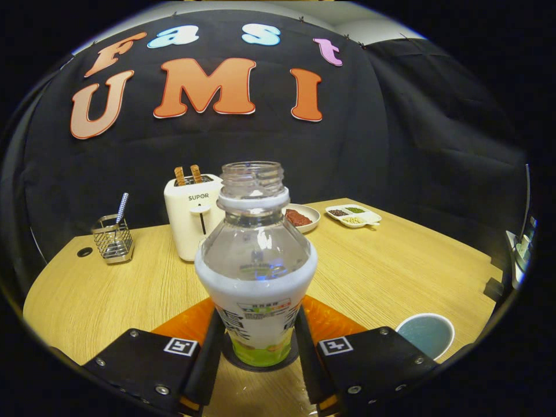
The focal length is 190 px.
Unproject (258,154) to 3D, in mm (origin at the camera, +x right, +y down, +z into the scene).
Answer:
(-62, -208, 608)

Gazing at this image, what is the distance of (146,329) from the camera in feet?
0.462

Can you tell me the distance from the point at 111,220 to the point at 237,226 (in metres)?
0.390

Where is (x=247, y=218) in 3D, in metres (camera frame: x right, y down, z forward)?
(-0.013, 0.005, 0.080)

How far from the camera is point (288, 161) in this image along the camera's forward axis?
664mm

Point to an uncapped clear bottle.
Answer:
(255, 249)

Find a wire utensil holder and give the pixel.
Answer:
(114,241)

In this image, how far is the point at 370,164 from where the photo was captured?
873mm

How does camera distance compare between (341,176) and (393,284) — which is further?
(341,176)

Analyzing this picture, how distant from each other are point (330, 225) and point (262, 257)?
1.446ft

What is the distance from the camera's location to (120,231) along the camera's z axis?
0.274 metres

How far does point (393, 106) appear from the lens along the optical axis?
2.614 ft

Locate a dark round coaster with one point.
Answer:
(258,368)

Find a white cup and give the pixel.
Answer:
(426, 335)

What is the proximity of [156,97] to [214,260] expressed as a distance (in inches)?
25.09

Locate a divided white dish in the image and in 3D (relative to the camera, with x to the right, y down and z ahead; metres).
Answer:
(353, 216), at (0.219, 0.024, 0.519)

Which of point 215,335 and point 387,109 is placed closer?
point 215,335

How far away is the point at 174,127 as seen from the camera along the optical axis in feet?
1.516

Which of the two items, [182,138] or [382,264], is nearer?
[382,264]

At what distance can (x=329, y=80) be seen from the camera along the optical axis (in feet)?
2.126

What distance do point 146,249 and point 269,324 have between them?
1.194 ft

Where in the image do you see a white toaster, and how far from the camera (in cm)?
(189,216), 27.9 cm

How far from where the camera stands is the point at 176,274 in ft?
0.870
